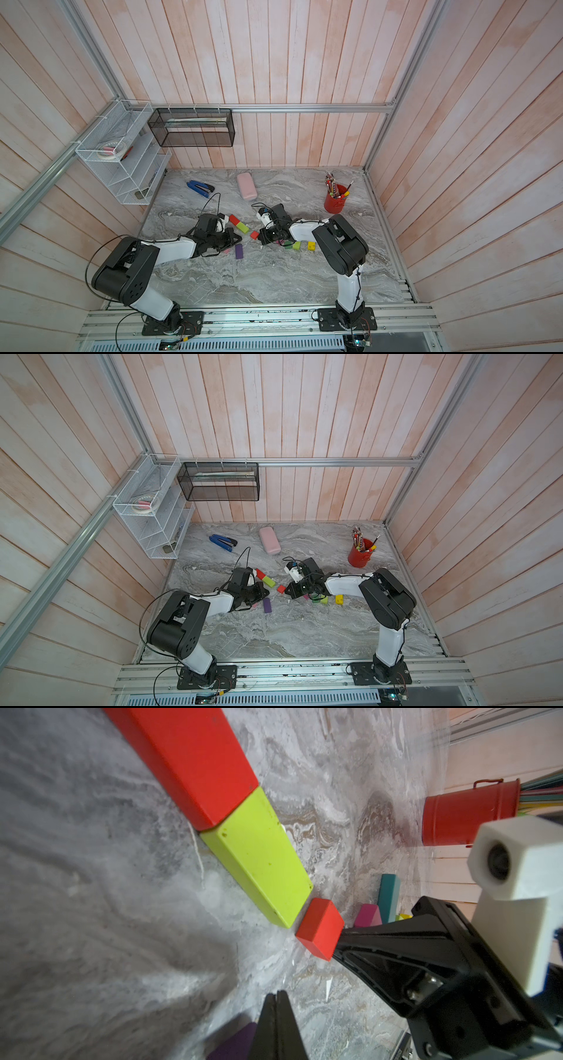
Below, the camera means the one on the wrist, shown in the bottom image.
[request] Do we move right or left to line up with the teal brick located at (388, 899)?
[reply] Right
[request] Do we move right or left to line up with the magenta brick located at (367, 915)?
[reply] Right
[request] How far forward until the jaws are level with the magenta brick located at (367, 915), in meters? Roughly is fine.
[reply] 0.10 m
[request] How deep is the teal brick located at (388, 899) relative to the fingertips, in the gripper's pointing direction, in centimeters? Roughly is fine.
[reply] 13 cm
